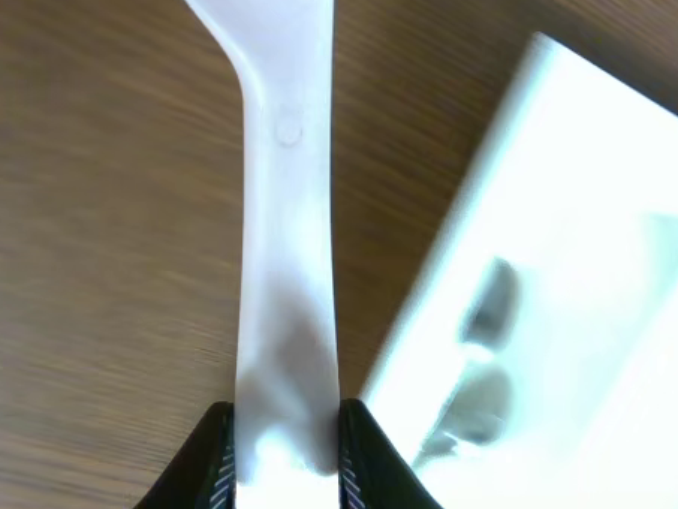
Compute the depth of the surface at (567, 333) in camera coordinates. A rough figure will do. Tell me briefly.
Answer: 221 mm from the camera.
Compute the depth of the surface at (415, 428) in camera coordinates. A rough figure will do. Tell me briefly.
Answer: 217 mm from the camera.
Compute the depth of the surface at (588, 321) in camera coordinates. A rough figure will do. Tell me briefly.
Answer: 221 mm from the camera.
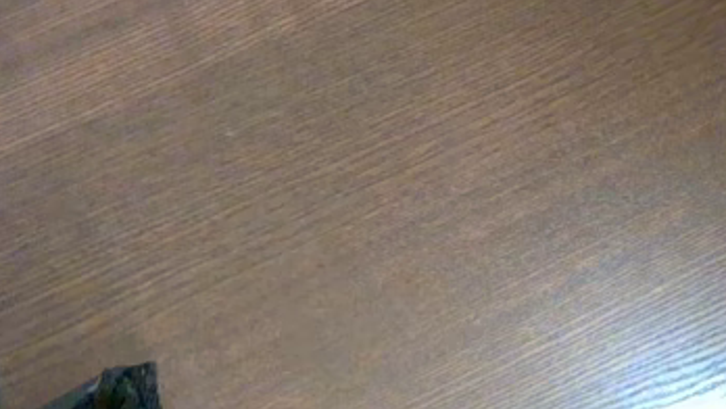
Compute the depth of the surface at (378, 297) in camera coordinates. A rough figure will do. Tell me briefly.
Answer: 360 mm from the camera.
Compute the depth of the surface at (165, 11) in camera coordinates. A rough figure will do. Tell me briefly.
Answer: 363 mm from the camera.
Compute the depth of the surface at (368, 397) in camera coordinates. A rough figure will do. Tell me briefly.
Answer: 361 mm from the camera.
